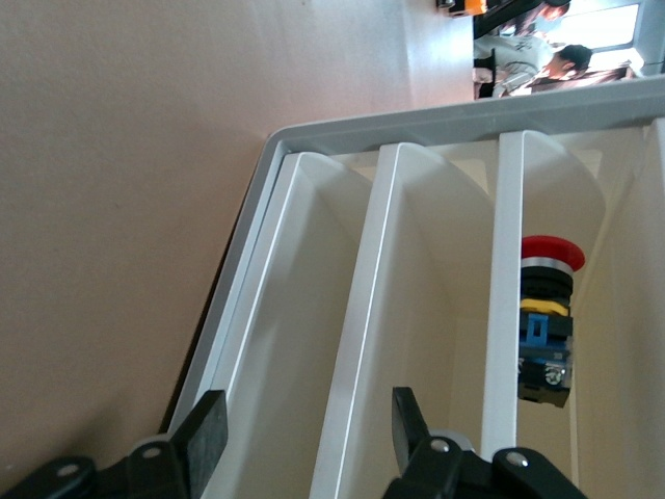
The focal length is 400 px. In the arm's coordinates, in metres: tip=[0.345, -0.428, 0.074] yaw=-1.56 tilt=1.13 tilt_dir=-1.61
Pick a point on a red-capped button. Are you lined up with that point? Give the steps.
Red-capped button: at (551, 246)
Spot straight below the gripper: (165, 372)
Error right in the picture ≈ 0.089 m
Error up in the picture ≈ 0.059 m
Picture right, in the arm's axes = (cos(yaw), sin(yaw)) = (cos(-1.56), sin(-1.56)) = (0.011, -1.000)
Picture up, in the arm's axes = (-sin(yaw), cos(yaw)) = (1.000, 0.011)
Move = error right · picture right + error up · picture up = 0.089 · (0.011, -1.000) + 0.059 · (1.000, 0.011) = (0.060, -0.088) m
Goal = tip + move = (0.345, -0.428) + (0.060, -0.088) = (0.405, -0.516) m
Distance to move = √(0.060² + (-0.088)²) = 0.107 m
Lined up (within 0.02 m)? 0.107 ≥ 0.02, so no
